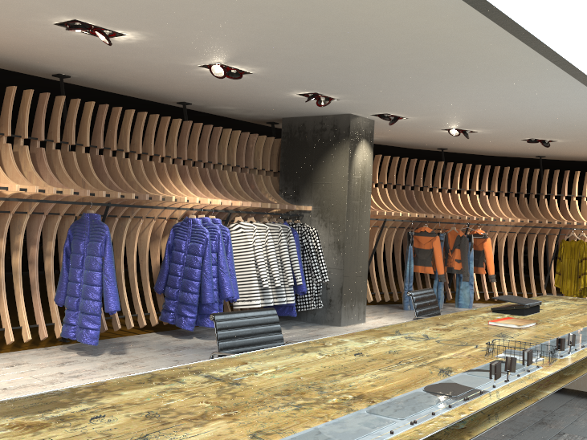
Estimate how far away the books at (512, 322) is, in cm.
457.8
